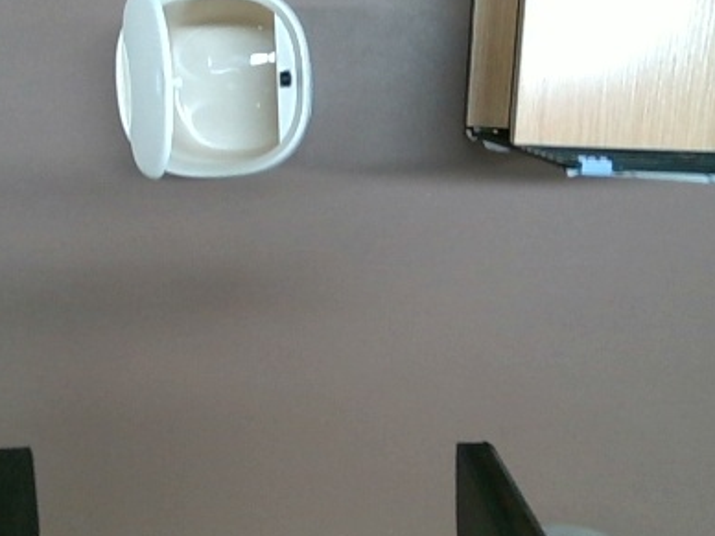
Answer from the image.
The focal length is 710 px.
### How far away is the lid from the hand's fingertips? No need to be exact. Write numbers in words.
Thirty-five centimetres

